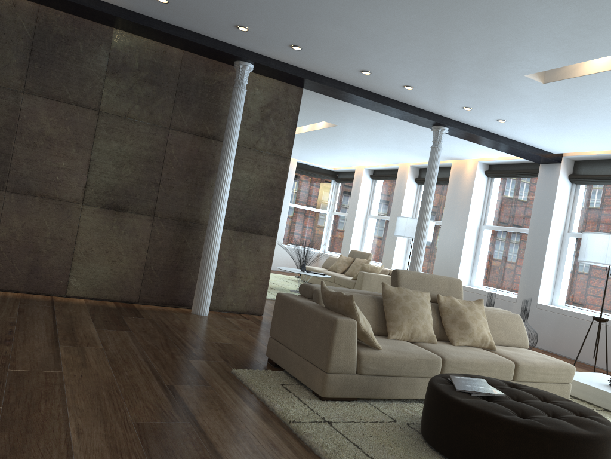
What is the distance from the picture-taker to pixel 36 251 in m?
5.45

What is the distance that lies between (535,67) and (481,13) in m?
1.18

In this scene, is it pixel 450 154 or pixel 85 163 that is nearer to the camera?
pixel 85 163

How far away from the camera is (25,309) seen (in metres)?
4.76

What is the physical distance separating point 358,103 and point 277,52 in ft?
5.04

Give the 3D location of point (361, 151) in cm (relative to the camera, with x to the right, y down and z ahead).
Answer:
(116, -162, 1102)

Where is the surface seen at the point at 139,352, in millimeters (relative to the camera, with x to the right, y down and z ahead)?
(-1258, 933, 4006)

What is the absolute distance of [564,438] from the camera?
264cm

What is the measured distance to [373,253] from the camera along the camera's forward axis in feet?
42.5

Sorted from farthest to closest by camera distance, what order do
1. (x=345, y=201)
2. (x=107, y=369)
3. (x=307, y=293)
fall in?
(x=345, y=201)
(x=307, y=293)
(x=107, y=369)

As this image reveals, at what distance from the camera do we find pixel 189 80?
6.02 metres

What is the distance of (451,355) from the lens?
408cm

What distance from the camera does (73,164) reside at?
5544mm

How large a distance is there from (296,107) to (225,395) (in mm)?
4187

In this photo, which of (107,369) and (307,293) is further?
(307,293)

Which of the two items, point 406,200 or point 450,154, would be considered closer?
point 450,154

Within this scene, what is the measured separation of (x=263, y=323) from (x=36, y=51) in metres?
3.72

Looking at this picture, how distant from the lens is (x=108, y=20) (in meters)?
5.40

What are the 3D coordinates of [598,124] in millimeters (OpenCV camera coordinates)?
(3489, -1248, 6308)

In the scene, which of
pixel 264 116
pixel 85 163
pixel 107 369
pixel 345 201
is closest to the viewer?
pixel 107 369

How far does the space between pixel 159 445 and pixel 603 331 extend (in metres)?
6.76

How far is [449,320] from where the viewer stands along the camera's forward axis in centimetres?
463

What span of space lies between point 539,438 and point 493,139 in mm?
5689
